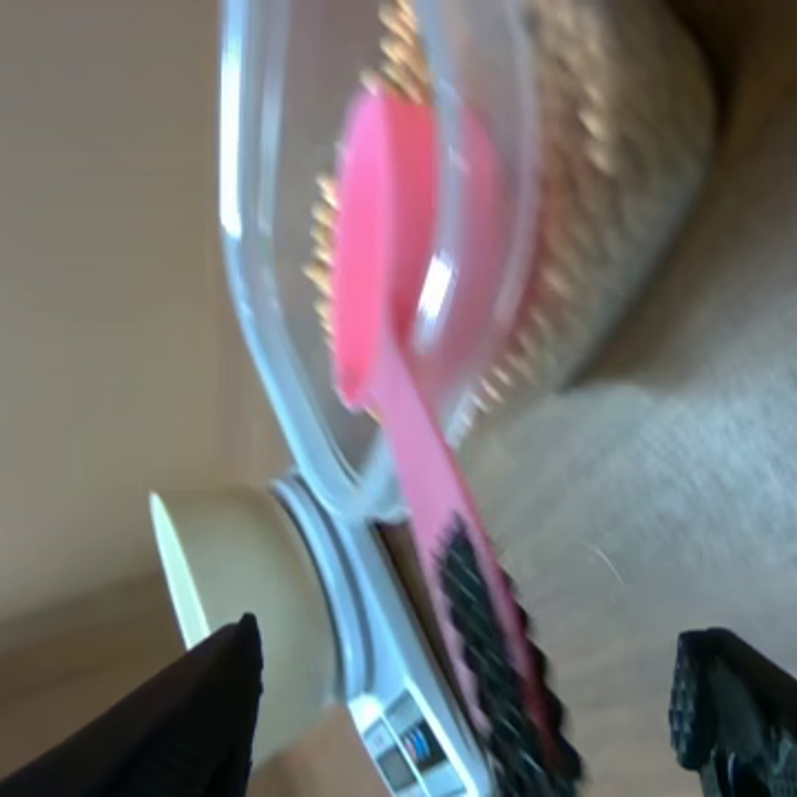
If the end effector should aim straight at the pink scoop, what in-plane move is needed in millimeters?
18mm to the left, 17mm up

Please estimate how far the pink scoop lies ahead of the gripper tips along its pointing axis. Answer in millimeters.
56mm

